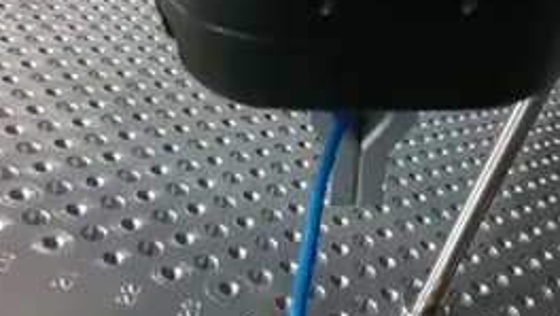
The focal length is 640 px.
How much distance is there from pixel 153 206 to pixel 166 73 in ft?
0.43

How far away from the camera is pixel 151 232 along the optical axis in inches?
9.29

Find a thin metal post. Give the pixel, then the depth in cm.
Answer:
(474,204), 20.6 cm

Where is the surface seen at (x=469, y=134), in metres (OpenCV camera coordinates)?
(0.119, -0.015, 0.399)

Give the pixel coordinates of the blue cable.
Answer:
(306, 276)

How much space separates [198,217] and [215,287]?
0.126 feet

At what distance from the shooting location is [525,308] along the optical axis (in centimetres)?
25.7

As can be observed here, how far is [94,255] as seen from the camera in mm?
218

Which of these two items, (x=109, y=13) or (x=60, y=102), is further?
(x=109, y=13)

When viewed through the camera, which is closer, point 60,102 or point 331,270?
point 331,270

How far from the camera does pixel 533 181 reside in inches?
14.35

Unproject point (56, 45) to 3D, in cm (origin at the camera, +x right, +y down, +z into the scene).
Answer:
(-11.8, -5.9, 34.7)

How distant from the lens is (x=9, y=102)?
0.29 meters

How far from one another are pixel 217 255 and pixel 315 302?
39mm

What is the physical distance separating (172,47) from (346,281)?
0.674ft

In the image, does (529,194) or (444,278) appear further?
(529,194)

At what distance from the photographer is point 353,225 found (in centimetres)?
27.5

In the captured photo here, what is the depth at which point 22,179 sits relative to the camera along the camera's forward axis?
24.3 centimetres

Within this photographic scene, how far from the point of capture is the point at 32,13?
374 mm
